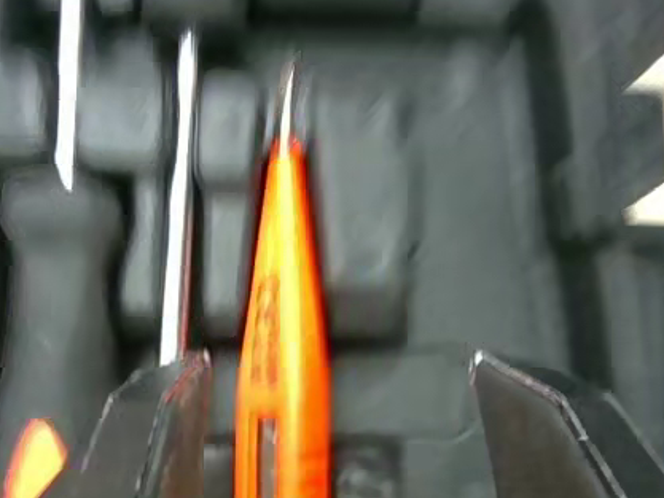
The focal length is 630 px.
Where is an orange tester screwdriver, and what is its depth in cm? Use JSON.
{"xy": [282, 409], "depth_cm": 11.5}
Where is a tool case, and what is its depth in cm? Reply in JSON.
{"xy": [484, 147], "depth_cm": 13.7}
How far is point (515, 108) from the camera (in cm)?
13.7
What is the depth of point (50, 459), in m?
0.112
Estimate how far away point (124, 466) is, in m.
0.066
